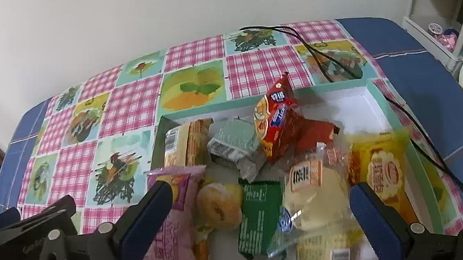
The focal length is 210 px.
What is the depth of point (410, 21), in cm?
44.6
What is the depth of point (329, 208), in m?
0.14
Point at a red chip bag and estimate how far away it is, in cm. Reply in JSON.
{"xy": [277, 118], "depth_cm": 18.9}
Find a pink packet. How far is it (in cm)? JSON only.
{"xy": [171, 250], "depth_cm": 13.8}
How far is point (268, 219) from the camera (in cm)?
17.6
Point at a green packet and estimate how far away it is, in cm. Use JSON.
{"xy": [262, 195], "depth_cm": 19.2}
